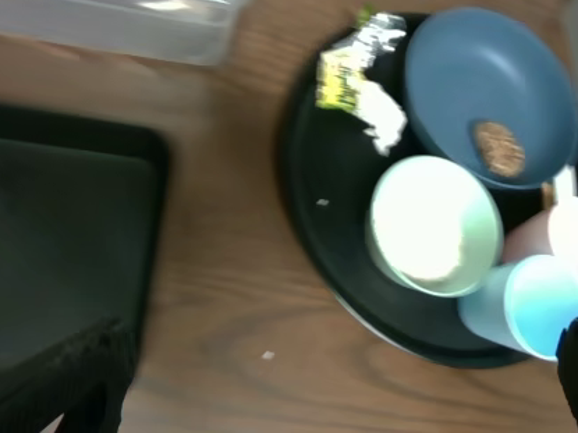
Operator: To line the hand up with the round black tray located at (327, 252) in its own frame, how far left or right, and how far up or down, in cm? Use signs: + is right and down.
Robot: -1.8, 14.7
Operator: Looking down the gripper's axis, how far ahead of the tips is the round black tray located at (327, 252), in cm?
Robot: 24.4
